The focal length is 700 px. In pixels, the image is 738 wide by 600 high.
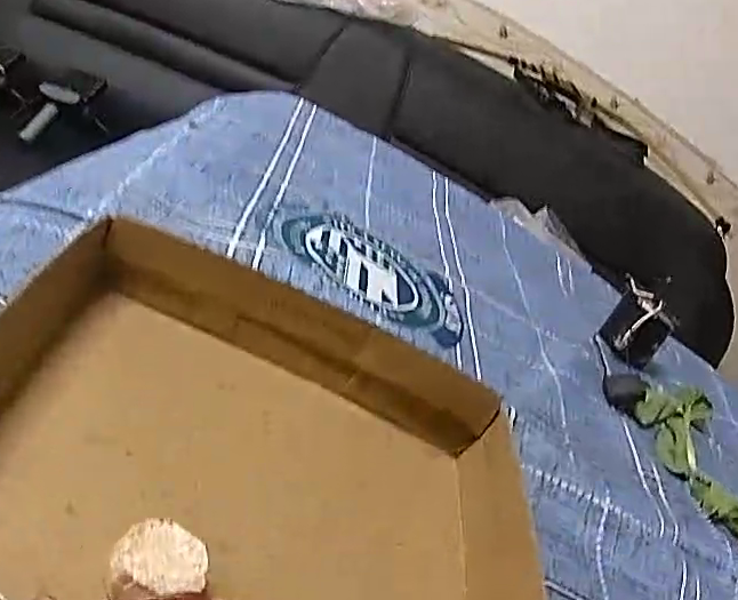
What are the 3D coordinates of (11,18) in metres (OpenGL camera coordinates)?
(-0.706, 0.654, -1.312)

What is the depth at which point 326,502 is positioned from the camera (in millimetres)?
262

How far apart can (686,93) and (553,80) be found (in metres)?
0.345

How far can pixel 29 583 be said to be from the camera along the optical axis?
0.542ft

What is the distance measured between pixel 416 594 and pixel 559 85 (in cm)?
148.8

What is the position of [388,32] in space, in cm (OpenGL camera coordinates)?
(7.2, 55.6, -140.3)

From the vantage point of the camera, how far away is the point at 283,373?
12.50 inches

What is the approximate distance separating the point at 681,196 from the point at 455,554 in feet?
4.798

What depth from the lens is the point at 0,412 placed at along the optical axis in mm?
211

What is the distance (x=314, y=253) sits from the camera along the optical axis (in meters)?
0.453

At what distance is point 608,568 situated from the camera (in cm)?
34.4

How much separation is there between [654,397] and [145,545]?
1.590 ft

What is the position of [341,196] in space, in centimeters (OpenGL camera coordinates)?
(-2.0, 8.5, -57.6)

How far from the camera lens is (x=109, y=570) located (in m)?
0.173

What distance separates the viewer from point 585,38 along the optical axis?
1530 mm

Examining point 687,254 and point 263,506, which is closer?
point 263,506

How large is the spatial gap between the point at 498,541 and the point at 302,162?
0.396 meters

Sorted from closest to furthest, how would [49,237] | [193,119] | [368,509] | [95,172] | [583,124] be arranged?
1. [368,509]
2. [49,237]
3. [95,172]
4. [193,119]
5. [583,124]

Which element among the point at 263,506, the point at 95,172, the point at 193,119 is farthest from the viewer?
the point at 193,119

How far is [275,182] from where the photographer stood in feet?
1.712

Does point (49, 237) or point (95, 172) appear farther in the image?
point (95, 172)

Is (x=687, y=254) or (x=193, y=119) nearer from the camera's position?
(x=193, y=119)

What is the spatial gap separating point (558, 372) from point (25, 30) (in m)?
1.319
